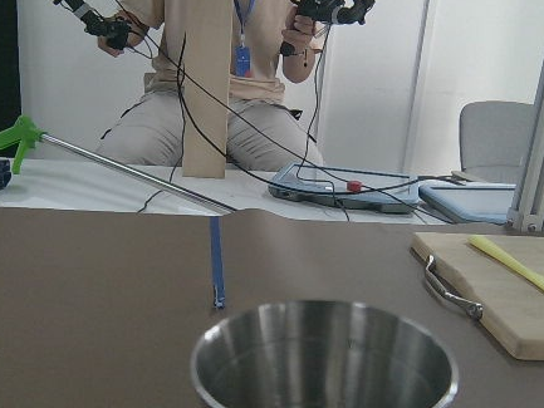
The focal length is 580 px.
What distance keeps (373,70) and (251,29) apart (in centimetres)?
104.9

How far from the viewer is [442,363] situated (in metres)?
0.208

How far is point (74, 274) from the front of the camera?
501mm

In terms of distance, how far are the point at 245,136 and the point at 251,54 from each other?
10.75 inches

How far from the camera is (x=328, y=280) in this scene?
0.533m

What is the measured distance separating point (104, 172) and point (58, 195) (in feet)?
0.644

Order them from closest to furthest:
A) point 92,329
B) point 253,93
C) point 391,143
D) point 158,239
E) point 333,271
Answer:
point 92,329
point 333,271
point 158,239
point 253,93
point 391,143

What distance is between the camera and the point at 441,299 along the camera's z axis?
0.511 metres

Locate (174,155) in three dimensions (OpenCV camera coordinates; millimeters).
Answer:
(-251, -125, 1501)

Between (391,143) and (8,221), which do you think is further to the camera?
(391,143)

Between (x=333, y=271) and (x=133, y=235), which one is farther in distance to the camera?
(x=133, y=235)

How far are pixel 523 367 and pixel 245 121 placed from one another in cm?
127.1

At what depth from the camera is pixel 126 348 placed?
393mm

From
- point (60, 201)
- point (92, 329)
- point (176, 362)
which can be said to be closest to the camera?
point (176, 362)

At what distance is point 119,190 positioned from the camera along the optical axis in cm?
113.8

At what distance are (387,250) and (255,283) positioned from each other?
17.7cm

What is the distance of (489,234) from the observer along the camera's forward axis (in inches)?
26.95

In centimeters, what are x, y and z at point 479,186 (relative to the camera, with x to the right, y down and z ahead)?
(45.5, -3.8, 129.1)

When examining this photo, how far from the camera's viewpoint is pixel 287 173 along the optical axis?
125.4cm

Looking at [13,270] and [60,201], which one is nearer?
[13,270]

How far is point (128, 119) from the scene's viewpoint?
1.534 metres

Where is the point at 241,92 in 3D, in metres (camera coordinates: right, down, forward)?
(-0.087, -0.320, 1.692)

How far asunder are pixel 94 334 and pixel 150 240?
0.652ft
